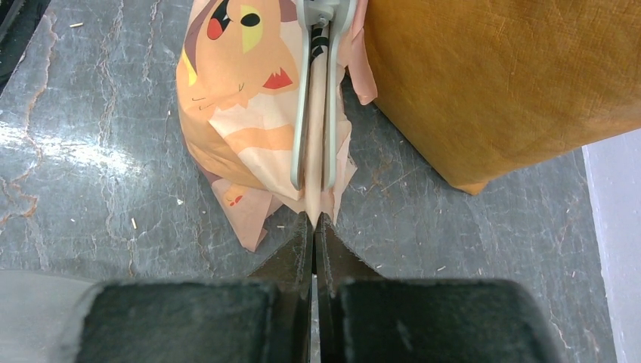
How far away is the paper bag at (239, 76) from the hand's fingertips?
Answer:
9.3 cm, roughly.
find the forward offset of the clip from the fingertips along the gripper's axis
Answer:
Roughly 6.6 cm ahead of the tips.
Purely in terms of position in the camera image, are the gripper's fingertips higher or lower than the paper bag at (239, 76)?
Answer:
The gripper's fingertips are lower in the camera image.
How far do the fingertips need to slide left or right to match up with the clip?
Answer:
Something like 0.9 cm to the right.
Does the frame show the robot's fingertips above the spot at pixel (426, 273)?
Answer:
Yes.
